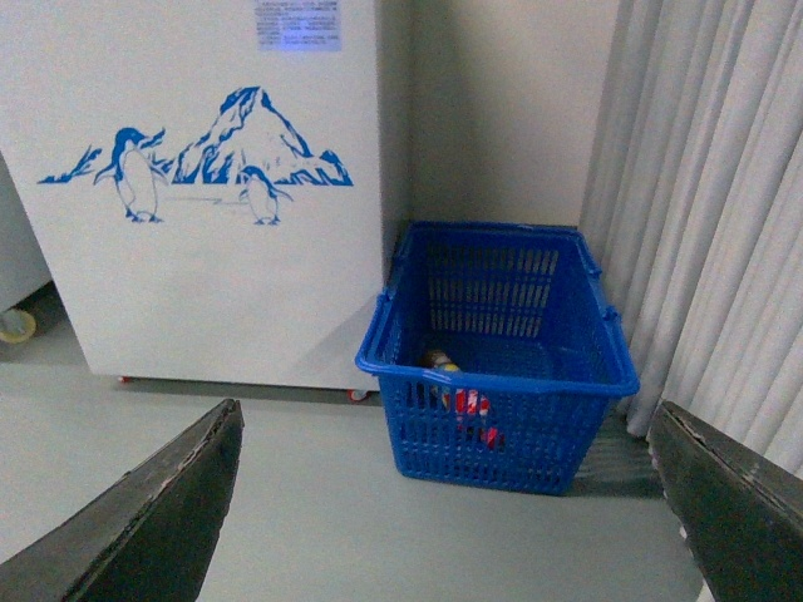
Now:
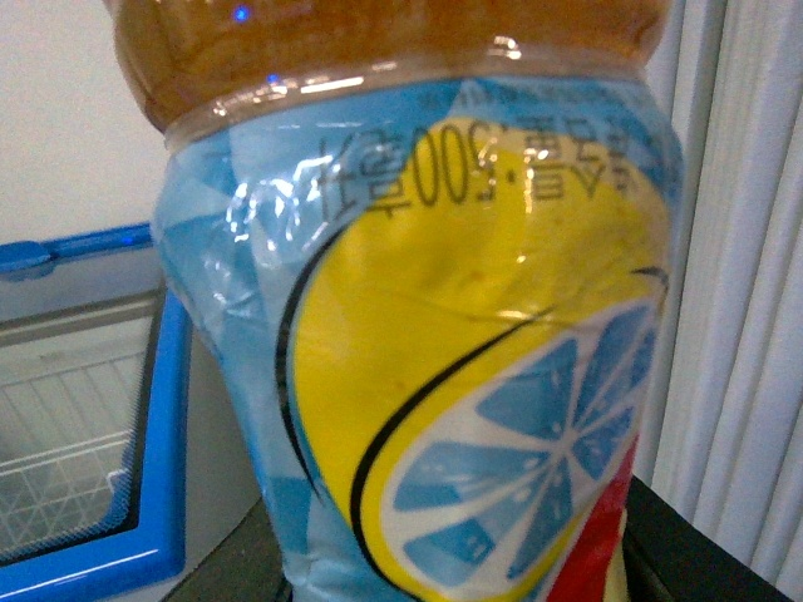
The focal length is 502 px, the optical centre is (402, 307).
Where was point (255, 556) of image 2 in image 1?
on the gripper
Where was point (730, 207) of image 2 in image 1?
out of view
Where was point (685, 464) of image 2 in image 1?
out of view
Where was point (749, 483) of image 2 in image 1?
out of view
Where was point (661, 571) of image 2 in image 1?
on the gripper
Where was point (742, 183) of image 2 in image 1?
out of view
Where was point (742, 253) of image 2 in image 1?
out of view
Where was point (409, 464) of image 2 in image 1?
out of view
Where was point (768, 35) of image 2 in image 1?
out of view
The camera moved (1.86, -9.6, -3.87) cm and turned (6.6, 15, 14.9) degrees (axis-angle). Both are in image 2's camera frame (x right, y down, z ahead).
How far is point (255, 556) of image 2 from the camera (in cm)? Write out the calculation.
In image 1: it moves with the camera, so can't triangulate
Estimated depth ≈ 6.2 cm
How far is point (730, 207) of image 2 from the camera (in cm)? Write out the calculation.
In image 1: out of view, so can't triangulate
Estimated depth ≈ 34.9 cm
